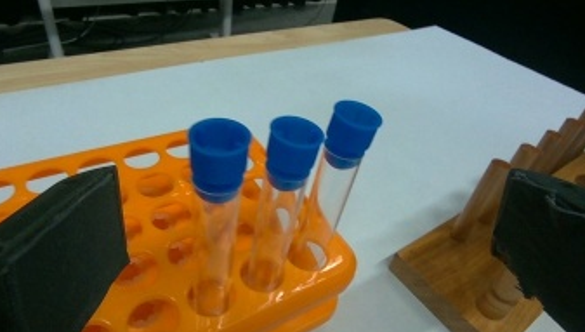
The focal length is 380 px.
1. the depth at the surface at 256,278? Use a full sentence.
In camera coordinates, the surface at 256,278 has a depth of 146 mm.
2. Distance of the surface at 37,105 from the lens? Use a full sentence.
The distance from the camera to the surface at 37,105 comes out to 296 mm.
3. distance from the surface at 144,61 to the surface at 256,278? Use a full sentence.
A straight line from the surface at 144,61 to the surface at 256,278 would be 356 mm long.
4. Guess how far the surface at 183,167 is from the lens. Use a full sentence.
From where the picture was taken, the surface at 183,167 is about 197 mm away.
